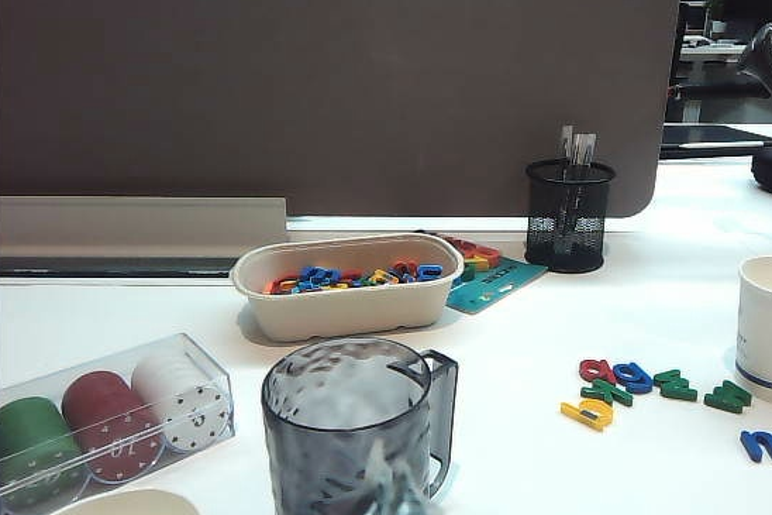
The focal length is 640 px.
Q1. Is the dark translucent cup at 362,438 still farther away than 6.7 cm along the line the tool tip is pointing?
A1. Yes

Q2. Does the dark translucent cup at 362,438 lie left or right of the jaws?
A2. Left, that's it.

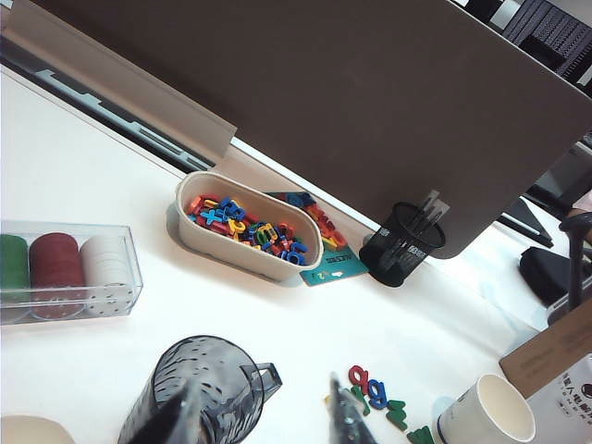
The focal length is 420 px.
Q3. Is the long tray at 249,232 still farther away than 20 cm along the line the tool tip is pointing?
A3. Yes

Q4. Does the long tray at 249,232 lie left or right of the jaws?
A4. Left, that's it.

